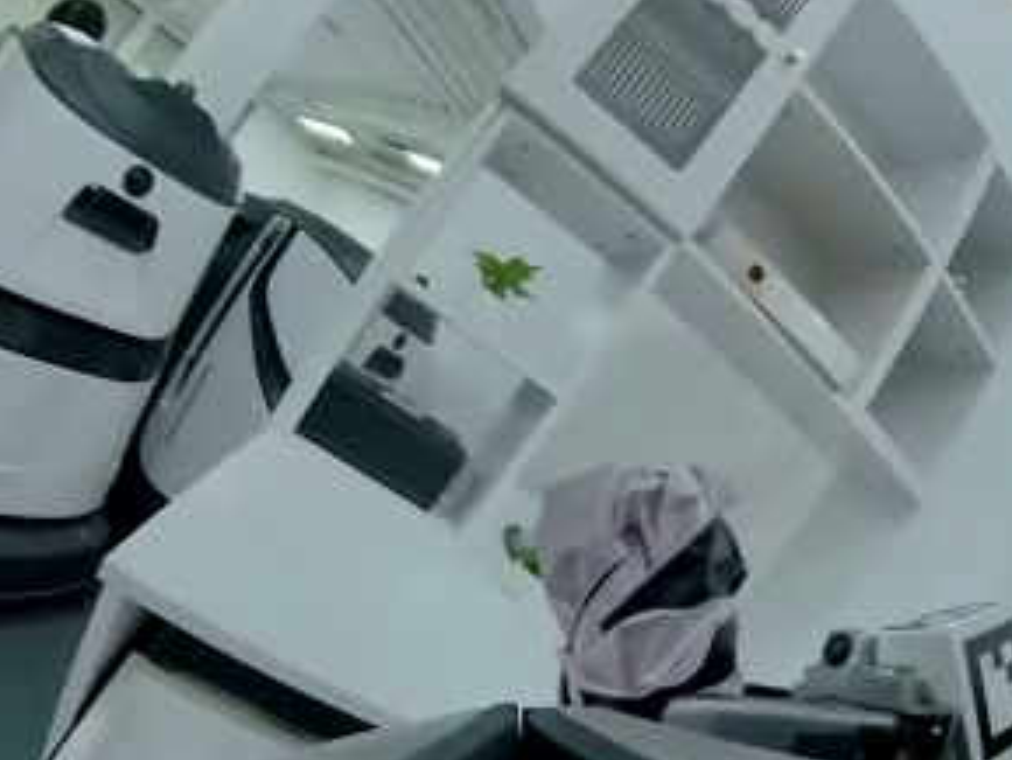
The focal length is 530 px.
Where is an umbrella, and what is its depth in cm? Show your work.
Position in the image: (642, 576)
Edges: (623, 464), (667, 705)
Size in the image = sqrt((667 - 623)^2 + (705 - 464)^2) = 245 px
Actual size ≈ 9.8 cm
Depth = focal length * actual size / size in the image = 530 * 9.8 / 245 = 21.2 cm
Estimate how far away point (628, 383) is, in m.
1.143
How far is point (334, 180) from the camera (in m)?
5.261
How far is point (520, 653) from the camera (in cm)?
53.4
